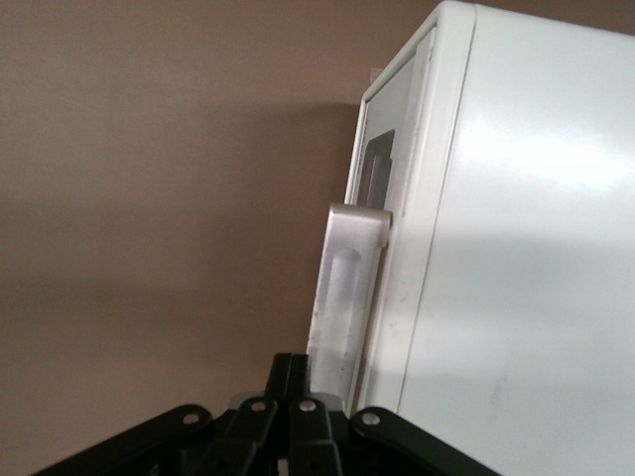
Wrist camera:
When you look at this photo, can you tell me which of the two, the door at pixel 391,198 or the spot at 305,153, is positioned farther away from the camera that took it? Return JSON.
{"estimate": "spot at 305,153"}
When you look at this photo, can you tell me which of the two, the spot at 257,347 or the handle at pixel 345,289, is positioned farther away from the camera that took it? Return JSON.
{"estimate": "spot at 257,347"}
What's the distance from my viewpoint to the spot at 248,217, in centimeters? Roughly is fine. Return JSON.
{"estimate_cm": 35}
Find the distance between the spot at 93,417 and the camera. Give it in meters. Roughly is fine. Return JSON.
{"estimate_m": 0.36}
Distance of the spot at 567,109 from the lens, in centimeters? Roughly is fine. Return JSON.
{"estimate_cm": 14}
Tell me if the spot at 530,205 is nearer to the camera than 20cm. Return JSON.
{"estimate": true}
